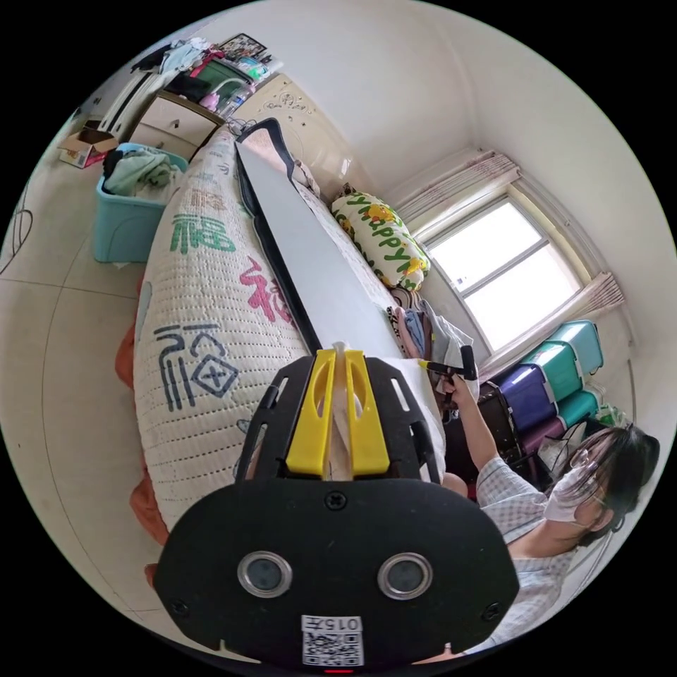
- depth from camera for point (465, 209)
I need it in cm. Answer in JSON.
- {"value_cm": 178}
- How far from the camera would you say point (505, 345) is, in cm? Answer in JSON.
- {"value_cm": 166}
- Depth check: which is nearer the camera, point (233, 227) or point (501, 279)? Answer in JSON.
- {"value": "point (233, 227)"}
- camera to point (447, 339) distance pls
I need it in cm. Answer in JSON.
- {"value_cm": 77}
